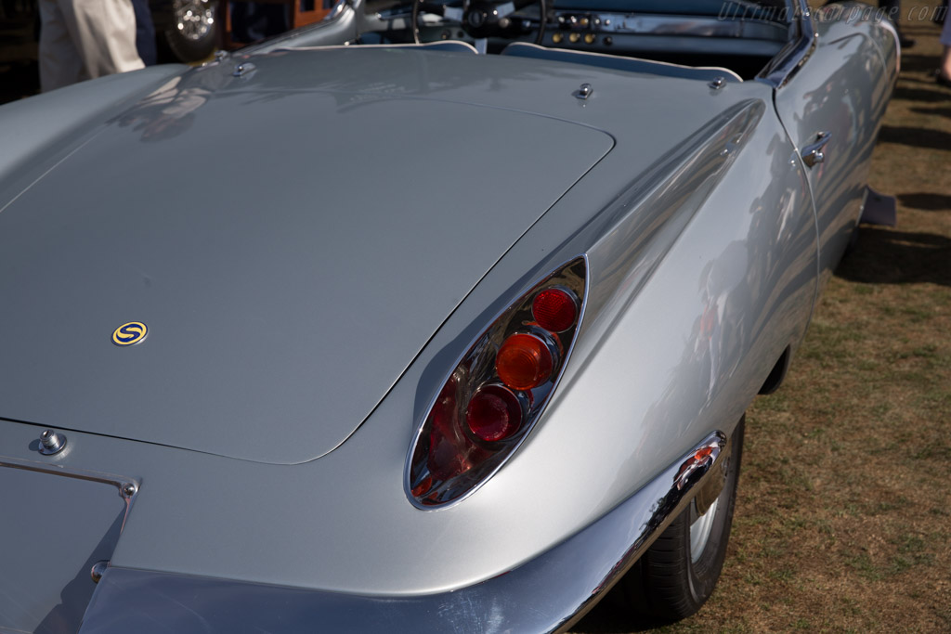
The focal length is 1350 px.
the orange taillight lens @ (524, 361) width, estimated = 0.07 m
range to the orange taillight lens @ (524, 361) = 1.74 m
